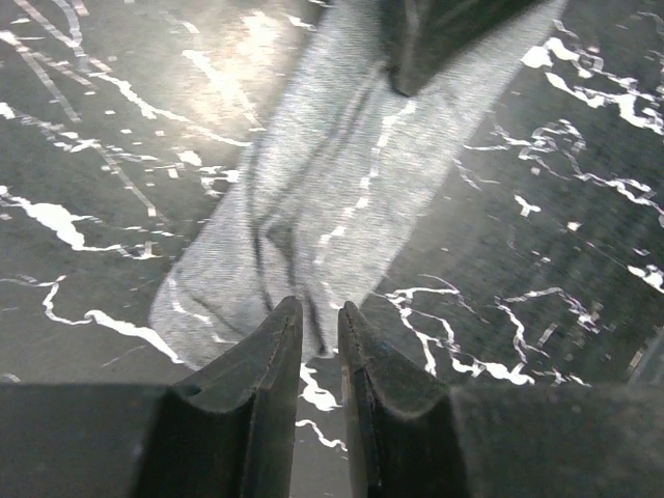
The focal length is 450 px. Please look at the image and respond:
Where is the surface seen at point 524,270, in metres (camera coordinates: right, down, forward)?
(0.113, 0.013, 0.265)

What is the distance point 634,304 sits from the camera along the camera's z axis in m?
0.287

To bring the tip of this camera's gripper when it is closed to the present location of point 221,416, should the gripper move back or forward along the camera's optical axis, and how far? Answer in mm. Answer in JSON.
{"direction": "back", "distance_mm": 105}

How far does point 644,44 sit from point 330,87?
0.184 metres

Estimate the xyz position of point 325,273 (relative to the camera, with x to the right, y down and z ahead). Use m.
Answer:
(-0.003, 0.011, 0.209)

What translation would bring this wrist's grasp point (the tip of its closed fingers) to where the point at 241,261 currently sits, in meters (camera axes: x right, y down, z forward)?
(-0.037, -0.013, 0.055)

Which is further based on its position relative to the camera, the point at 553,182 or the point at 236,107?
the point at 553,182

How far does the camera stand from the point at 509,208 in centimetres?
25.5

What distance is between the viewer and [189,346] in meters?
0.222

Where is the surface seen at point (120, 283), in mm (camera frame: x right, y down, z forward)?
(-104, 17, 219)

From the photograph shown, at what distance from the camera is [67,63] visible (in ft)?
0.643

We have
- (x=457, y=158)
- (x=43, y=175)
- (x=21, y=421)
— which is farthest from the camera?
(x=457, y=158)

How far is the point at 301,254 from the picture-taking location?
0.666ft

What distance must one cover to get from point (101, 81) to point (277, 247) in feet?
0.359

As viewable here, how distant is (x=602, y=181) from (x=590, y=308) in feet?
0.259

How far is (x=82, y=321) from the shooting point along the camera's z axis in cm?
21.8

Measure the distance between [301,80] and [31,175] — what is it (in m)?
0.132

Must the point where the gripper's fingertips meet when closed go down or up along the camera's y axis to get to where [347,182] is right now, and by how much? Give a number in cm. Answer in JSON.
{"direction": "up", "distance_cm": 5.0}

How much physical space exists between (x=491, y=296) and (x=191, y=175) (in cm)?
17.9

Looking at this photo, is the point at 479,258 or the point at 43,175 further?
the point at 479,258

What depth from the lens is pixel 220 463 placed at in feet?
0.172

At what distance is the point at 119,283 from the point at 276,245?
0.083m

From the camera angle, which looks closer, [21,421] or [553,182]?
[21,421]

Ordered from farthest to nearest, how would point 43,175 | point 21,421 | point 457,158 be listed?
point 457,158 → point 43,175 → point 21,421

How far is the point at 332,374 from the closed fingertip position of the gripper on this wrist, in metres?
0.115

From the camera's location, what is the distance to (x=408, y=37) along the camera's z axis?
18.9 centimetres

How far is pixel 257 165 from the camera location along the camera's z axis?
21.3 centimetres
